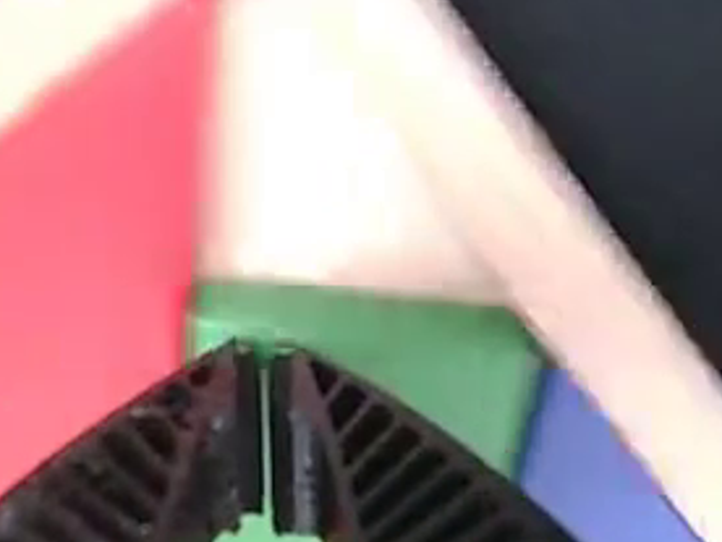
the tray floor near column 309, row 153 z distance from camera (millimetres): 123
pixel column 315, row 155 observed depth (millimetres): 123
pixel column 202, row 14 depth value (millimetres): 112
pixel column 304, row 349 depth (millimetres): 126
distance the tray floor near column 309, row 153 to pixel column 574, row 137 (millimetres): 27
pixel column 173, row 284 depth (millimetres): 130
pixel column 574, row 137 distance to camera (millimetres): 122
